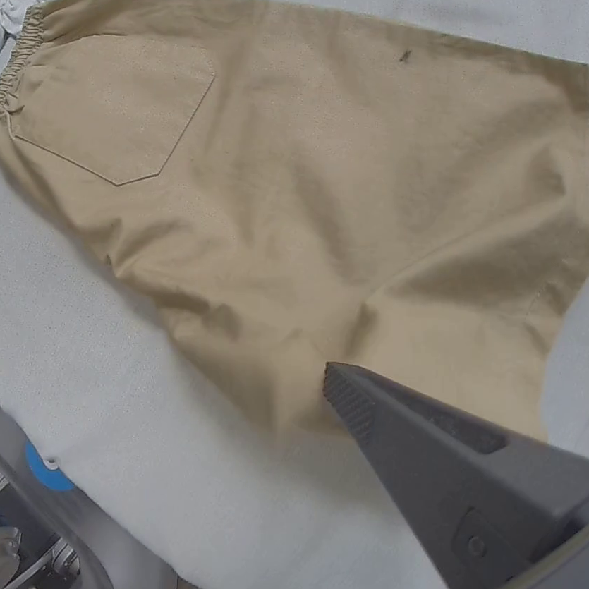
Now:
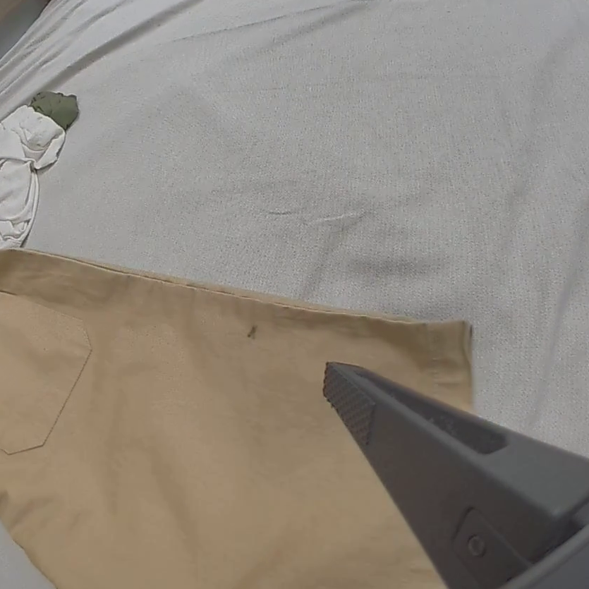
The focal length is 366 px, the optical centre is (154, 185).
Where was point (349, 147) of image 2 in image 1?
out of view
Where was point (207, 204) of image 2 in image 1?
out of view
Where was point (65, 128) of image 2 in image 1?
out of view
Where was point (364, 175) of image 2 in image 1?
out of view
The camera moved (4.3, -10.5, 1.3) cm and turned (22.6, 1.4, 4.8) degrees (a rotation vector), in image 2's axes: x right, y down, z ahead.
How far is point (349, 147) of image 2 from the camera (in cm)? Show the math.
Match in image 1: out of view, so can't triangulate
Depth by eye ≈ 28.5 cm
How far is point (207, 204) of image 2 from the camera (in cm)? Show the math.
Match in image 1: out of view, so can't triangulate
Depth by eye ≈ 33.1 cm
